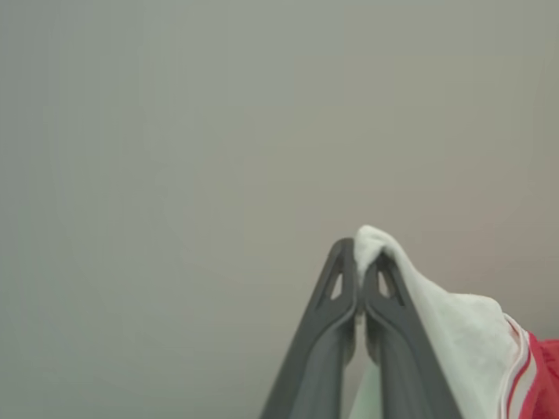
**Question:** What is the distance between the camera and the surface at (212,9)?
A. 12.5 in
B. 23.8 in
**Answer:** A.

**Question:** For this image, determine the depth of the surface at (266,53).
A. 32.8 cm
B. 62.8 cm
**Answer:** A.

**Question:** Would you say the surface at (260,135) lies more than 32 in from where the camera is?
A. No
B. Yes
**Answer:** A.

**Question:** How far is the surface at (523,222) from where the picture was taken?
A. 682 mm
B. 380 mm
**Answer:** B.

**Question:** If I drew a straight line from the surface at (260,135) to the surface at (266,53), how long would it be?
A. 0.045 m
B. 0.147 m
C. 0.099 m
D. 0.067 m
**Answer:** D.

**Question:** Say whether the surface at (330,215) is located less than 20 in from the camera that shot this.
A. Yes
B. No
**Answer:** A.

